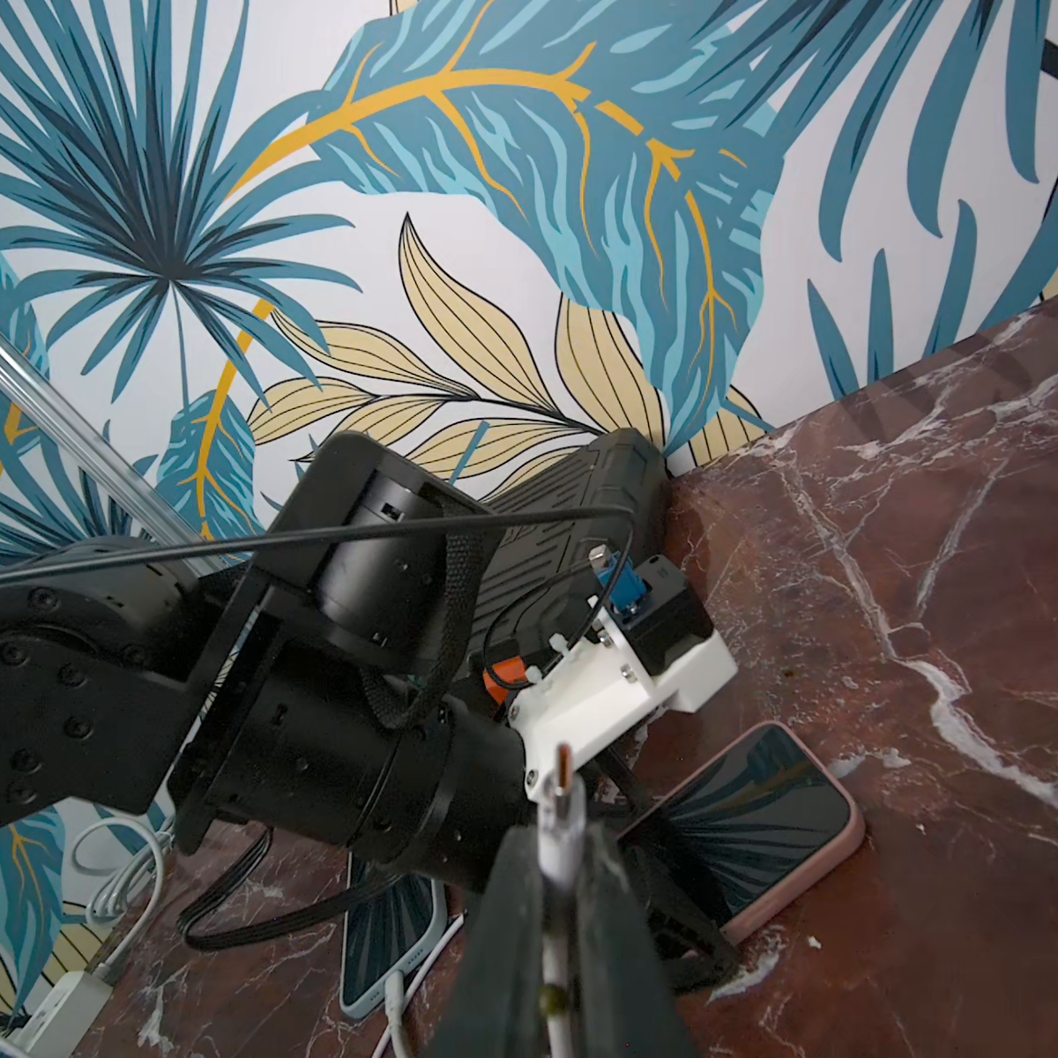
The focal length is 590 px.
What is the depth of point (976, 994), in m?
0.188
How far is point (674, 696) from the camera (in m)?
0.226
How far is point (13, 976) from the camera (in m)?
0.602
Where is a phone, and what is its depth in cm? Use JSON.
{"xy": [756, 808], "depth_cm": 27.4}
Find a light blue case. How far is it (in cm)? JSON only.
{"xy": [386, 923], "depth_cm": 37.1}
